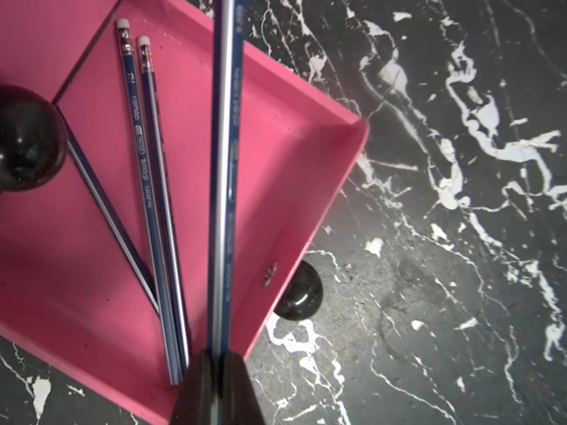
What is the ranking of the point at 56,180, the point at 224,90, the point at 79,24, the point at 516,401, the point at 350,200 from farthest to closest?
the point at 516,401 → the point at 350,200 → the point at 56,180 → the point at 79,24 → the point at 224,90

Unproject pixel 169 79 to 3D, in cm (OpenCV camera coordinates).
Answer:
(-6.4, -7.0, 15.7)

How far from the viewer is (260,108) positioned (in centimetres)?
17.0

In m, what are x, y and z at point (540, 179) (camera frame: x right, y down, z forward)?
(0.150, -0.019, 0.220)

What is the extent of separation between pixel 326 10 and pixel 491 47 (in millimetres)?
103

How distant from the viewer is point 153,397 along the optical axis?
14.8cm

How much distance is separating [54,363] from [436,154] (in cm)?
23.5

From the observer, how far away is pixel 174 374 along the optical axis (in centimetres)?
15.6

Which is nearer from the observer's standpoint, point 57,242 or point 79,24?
point 79,24

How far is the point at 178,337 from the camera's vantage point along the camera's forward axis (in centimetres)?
15.7

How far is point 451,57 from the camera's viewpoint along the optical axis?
8.16 inches

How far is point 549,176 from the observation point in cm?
22.1

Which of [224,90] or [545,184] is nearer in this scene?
[224,90]

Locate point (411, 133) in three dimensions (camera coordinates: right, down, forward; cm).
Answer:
(7.4, -4.6, 20.3)

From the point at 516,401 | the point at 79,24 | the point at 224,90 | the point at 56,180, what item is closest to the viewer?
the point at 224,90

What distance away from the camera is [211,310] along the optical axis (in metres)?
0.082

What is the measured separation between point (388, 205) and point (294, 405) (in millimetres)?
127

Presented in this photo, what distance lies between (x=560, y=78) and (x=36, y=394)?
14.41 inches

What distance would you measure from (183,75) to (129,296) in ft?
0.395

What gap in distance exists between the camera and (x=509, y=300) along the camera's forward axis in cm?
21.8

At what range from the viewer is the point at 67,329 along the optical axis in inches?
5.65

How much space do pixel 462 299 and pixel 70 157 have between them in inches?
9.55
